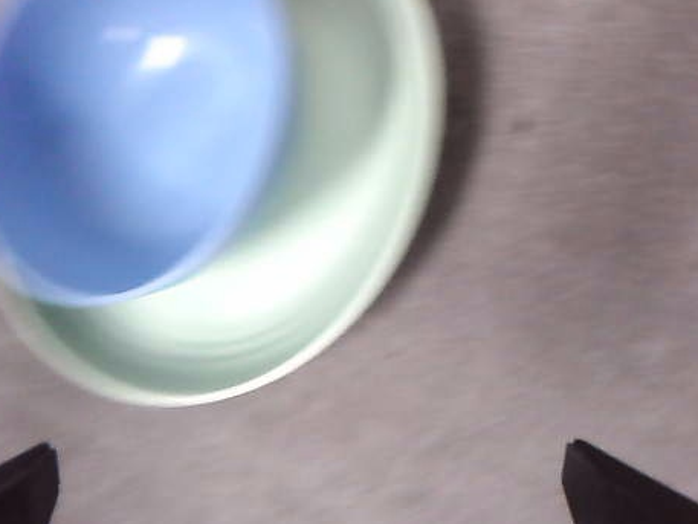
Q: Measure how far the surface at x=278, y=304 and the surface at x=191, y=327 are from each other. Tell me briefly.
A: Straight line: 1.6 inches.
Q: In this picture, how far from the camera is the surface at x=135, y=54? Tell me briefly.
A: Estimated at 11.5 inches.
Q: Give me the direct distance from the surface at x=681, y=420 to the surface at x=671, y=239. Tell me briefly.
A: approx 2.3 inches
